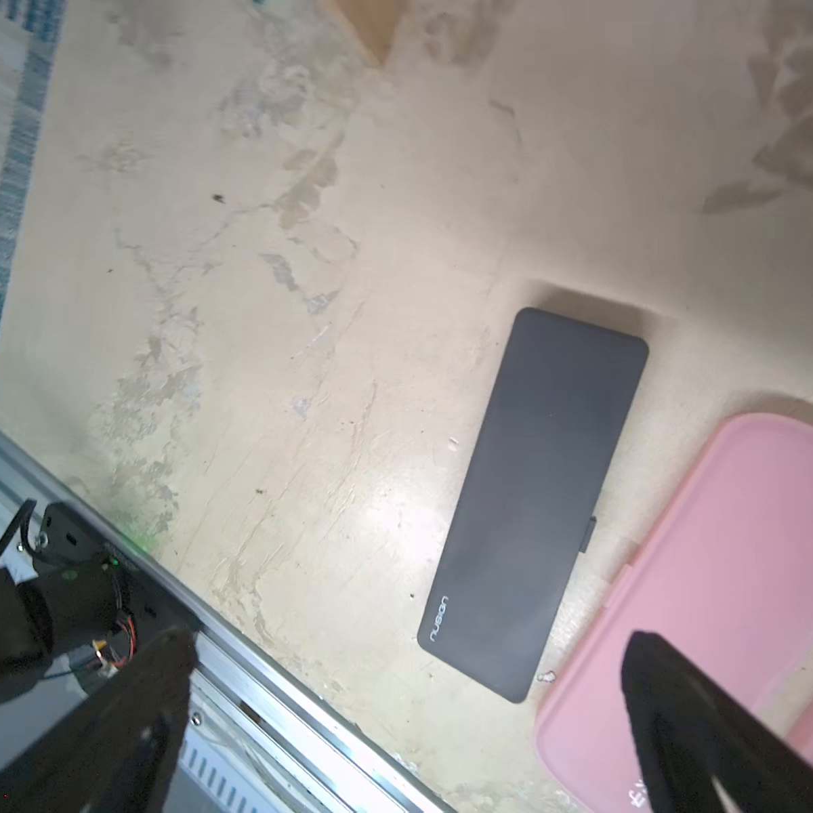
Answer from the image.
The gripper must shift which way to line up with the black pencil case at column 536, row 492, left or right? Right
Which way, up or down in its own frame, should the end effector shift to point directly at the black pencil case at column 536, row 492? Down
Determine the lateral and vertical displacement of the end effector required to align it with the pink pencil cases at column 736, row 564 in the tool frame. 16.6 cm to the right / 8.5 cm down
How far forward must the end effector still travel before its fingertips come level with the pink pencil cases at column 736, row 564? 11.3 cm
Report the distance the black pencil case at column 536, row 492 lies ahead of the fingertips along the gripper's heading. 14.2 cm
